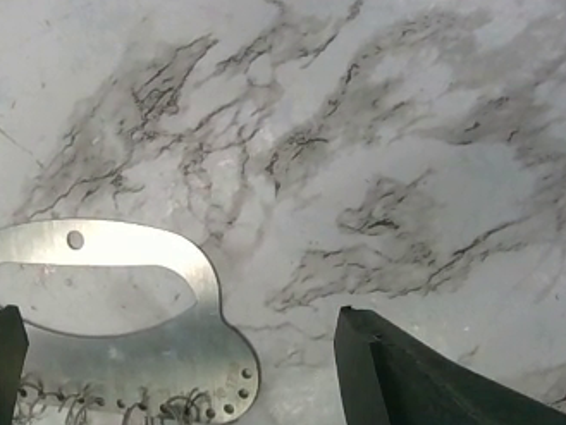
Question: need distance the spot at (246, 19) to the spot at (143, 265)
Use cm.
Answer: 10.2 cm

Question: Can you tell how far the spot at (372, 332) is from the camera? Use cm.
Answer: 12.7 cm

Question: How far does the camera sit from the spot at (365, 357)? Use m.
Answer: 0.127 m

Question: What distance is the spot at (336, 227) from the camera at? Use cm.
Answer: 24.4 cm

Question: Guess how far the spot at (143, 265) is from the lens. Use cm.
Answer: 26.6 cm

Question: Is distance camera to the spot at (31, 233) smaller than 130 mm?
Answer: nope

